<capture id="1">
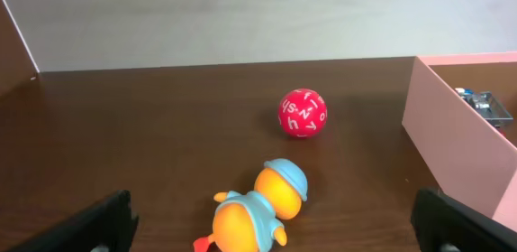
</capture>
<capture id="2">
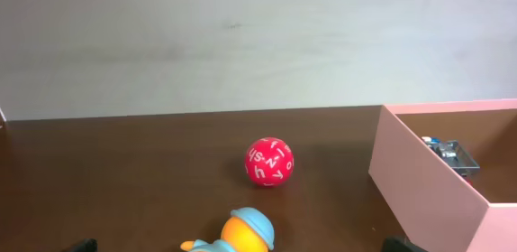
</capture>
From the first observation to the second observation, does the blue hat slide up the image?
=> no
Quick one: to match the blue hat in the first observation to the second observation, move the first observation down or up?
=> down
